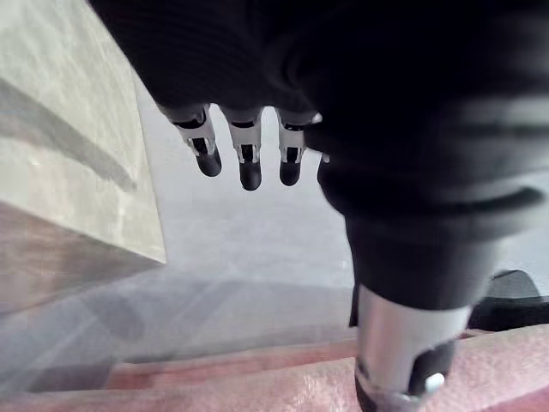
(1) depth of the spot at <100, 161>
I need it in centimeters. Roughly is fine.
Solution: about 14 cm
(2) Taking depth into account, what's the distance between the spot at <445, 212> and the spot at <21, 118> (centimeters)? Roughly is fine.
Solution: about 14 cm
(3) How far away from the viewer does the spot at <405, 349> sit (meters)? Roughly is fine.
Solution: about 0.07 m
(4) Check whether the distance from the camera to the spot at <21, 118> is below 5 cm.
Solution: no
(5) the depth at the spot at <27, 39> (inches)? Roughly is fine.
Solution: about 4 in
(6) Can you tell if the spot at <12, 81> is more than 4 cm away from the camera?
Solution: yes
